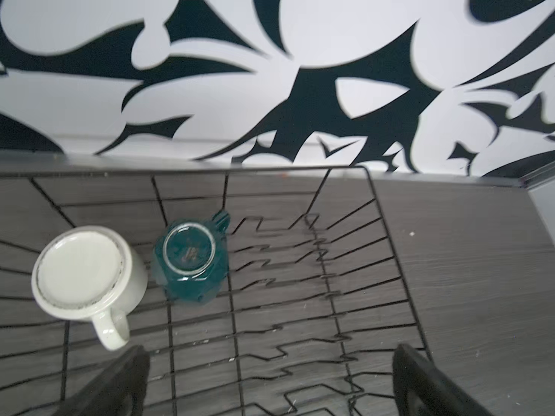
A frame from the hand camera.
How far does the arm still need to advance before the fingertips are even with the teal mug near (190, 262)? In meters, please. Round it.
Still 0.12 meters.
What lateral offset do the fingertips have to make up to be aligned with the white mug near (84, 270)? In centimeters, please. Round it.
Best guess: 17 centimeters left.
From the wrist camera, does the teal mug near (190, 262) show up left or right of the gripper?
Should be left.
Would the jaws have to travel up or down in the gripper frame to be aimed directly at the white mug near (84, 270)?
Move down.
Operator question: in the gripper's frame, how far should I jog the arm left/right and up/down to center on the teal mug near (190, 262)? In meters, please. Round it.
It's 0.07 meters left and 0.05 meters down.
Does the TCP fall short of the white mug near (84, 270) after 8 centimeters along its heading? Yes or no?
Yes.
